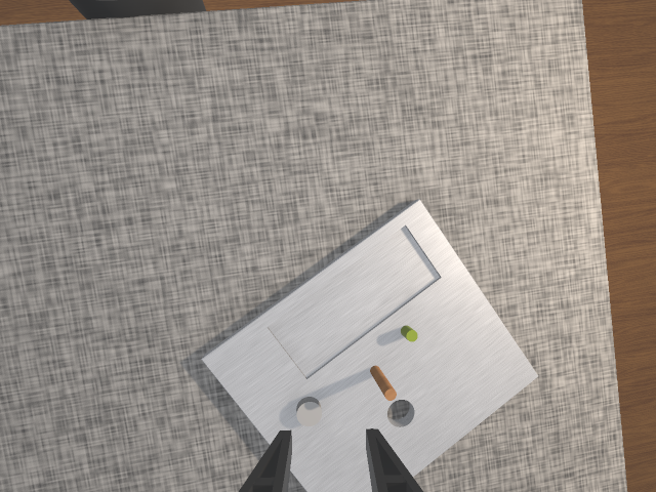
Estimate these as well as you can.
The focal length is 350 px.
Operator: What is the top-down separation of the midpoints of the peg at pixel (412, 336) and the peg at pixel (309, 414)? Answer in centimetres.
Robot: Roughly 9.0 cm
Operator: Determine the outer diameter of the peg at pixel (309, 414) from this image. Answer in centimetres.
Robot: Roughly 1.8 cm
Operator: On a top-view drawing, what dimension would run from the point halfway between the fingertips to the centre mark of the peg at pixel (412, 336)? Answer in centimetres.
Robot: Roughly 7.5 cm
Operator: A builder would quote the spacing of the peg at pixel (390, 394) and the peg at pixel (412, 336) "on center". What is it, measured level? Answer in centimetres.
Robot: Roughly 3.7 cm
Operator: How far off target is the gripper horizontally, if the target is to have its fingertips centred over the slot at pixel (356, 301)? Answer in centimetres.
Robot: Roughly 4.1 cm
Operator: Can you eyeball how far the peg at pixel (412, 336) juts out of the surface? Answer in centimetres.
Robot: Roughly 1.3 cm
